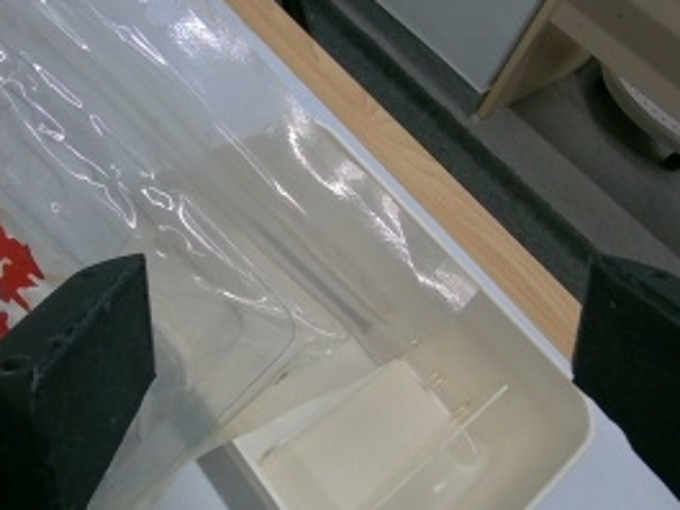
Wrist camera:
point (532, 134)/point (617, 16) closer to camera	point (617, 16)
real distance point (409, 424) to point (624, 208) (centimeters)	139
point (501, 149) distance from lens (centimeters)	151
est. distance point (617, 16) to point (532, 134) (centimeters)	41
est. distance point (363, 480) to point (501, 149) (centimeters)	133
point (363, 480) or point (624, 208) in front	point (363, 480)
